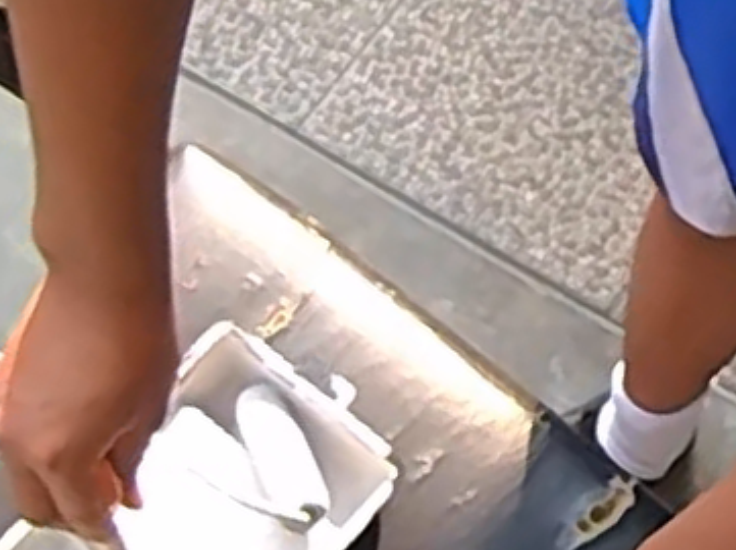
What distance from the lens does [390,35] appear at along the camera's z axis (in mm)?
1500

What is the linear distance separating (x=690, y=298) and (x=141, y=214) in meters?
0.491

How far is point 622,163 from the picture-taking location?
140.6cm

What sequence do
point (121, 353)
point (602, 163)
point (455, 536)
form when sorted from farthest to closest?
point (602, 163) > point (455, 536) > point (121, 353)

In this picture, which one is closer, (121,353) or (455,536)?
(121,353)

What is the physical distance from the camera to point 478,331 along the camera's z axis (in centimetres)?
130.4

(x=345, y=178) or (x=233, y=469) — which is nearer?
(x=233, y=469)

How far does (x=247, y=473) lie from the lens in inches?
31.75

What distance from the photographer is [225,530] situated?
767mm

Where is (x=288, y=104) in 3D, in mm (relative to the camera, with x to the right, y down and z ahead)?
(-89, -191, 1470)

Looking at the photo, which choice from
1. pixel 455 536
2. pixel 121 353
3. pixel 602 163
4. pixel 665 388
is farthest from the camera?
pixel 602 163

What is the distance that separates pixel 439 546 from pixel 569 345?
1.820 feet

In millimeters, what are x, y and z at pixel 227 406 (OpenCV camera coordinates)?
(-90, 85, 827)

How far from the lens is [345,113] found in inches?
57.37

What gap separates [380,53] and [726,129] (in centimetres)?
85.0

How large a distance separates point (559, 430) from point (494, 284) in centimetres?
50.5

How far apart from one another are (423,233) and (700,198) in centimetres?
62.8

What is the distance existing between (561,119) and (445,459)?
701 millimetres

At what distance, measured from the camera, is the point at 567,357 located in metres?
1.305

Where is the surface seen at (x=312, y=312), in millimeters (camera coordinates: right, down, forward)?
(-37, 26, 871)

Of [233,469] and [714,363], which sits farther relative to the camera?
[714,363]

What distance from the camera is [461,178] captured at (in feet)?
4.619

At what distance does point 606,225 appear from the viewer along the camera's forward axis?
4.493 ft
